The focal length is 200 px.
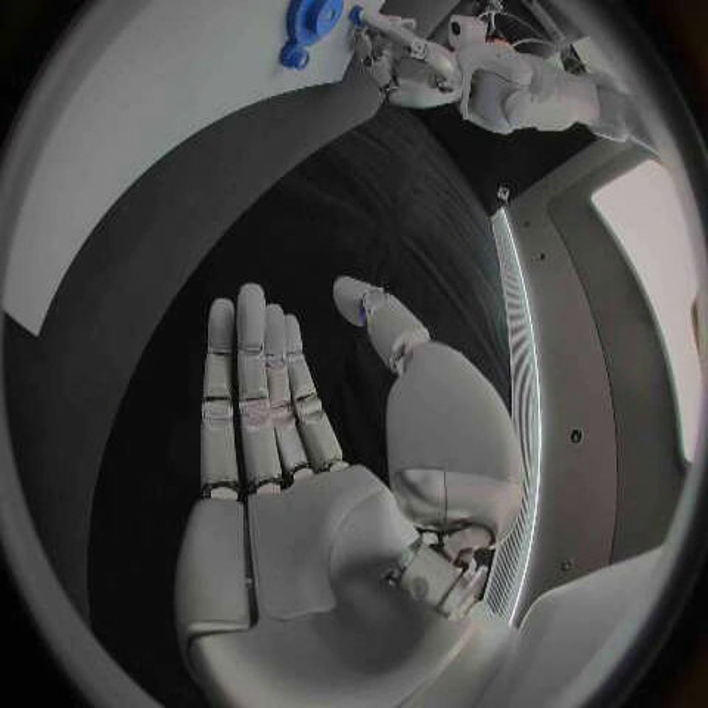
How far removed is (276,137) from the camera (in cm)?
19.1
